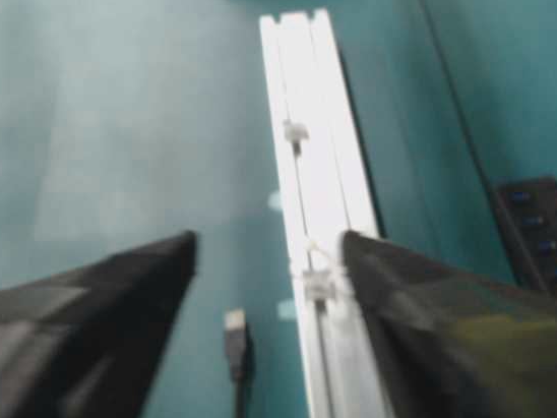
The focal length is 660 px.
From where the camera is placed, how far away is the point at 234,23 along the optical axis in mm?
623

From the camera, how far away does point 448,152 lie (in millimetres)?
504

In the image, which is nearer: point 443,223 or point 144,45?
point 443,223

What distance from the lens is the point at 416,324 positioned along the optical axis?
0.327 ft

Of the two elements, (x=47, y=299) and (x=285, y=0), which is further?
(x=285, y=0)

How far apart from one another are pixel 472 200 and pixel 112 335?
0.404m

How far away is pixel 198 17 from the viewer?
63.2 cm

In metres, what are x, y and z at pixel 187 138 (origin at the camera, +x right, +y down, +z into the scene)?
(-0.074, -0.057, 0.539)

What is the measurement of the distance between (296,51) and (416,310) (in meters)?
0.482

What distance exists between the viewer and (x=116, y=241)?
1.583ft

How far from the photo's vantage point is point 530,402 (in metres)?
0.077

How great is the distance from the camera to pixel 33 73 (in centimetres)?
60.4

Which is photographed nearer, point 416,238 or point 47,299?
point 47,299

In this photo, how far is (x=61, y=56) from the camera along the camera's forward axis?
615mm

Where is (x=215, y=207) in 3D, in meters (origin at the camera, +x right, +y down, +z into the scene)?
(-0.047, -0.001, 0.493)

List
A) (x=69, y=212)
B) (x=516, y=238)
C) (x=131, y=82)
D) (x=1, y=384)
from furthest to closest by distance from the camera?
(x=131, y=82) > (x=69, y=212) > (x=516, y=238) > (x=1, y=384)

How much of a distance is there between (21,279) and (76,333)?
41.0cm

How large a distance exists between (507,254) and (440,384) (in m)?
0.378

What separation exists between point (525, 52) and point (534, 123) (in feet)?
0.276

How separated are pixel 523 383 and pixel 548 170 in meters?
0.443

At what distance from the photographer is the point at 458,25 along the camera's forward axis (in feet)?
1.941

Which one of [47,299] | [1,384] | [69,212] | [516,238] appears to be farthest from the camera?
[69,212]

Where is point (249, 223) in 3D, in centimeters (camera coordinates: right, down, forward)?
(-2.1, 1.0, 48.2)
